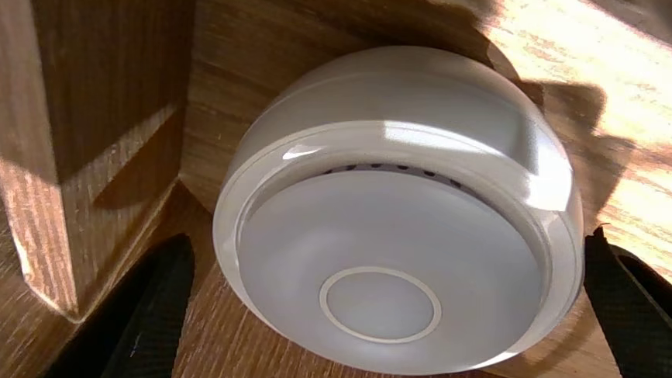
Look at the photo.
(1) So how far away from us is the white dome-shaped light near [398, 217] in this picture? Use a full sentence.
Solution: The camera sees the white dome-shaped light near [398, 217] at a depth of 3.7in.
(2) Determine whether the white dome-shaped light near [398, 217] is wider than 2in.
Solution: yes
